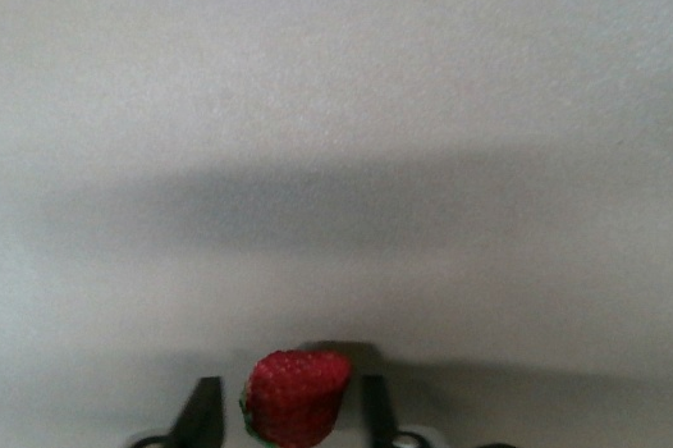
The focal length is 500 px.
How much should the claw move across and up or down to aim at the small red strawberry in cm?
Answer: 0.2cm to the right, 1.4cm up.
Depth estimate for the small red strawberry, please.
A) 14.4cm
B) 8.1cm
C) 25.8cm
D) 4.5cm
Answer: A
